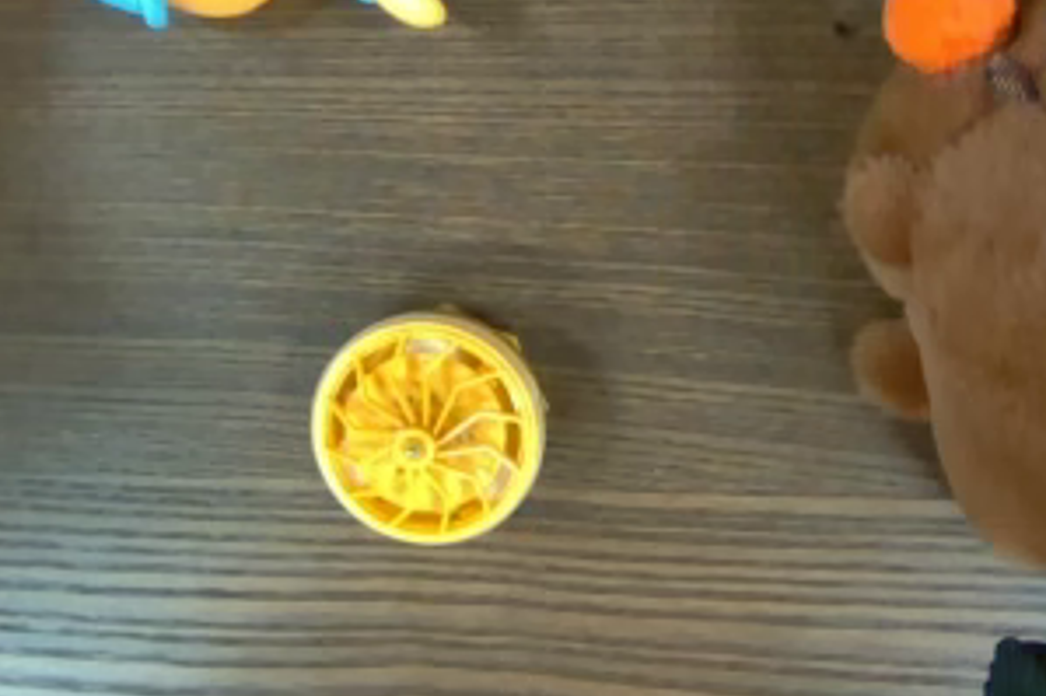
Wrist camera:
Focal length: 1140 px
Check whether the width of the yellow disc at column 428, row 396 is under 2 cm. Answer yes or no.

no

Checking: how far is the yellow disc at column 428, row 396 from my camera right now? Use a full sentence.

Looking through the camera, the yellow disc at column 428, row 396 is about 24.7 cm away.

